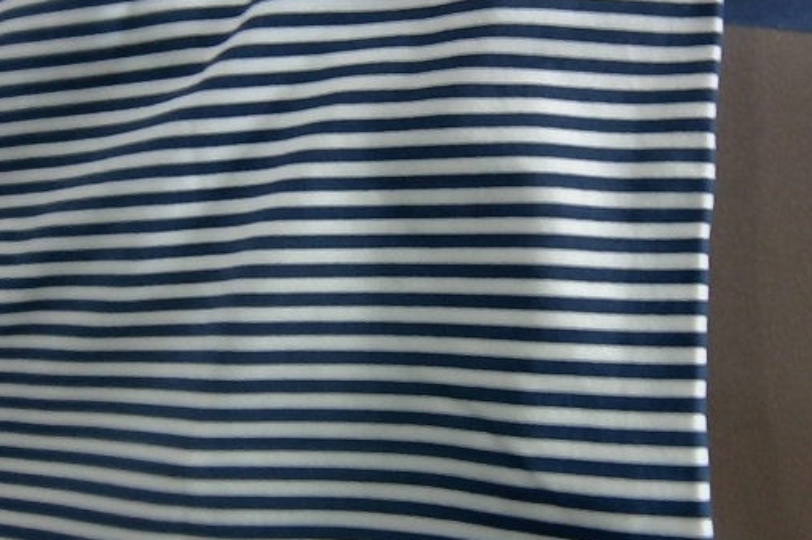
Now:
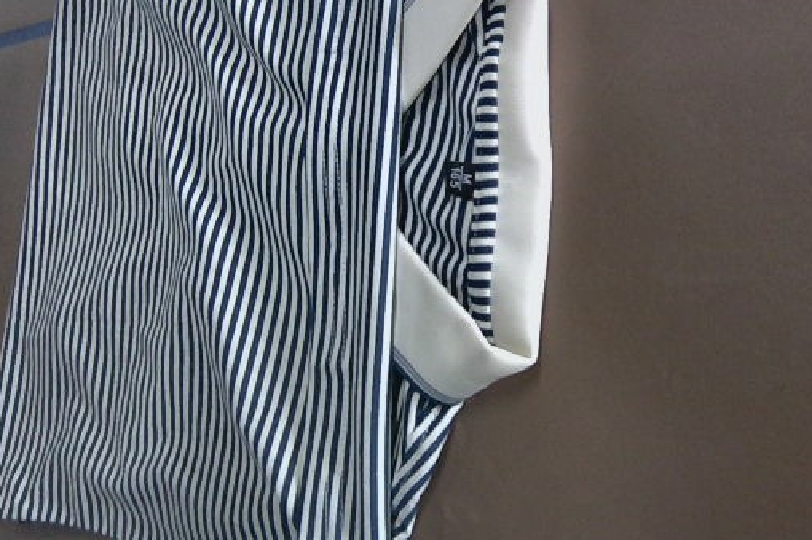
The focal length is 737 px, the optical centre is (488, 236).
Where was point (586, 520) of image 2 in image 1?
out of view
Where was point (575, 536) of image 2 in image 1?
out of view
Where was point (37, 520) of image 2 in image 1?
out of view
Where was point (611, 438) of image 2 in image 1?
out of view
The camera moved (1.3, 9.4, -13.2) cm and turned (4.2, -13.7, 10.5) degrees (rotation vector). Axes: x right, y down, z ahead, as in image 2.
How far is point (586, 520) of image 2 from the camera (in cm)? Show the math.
Same point in image 1: out of view, so can't triangulate
Depth by eye ≈ 27.2 cm
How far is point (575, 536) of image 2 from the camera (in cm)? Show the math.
Same point in image 1: out of view, so can't triangulate
Depth by eye ≈ 27.4 cm
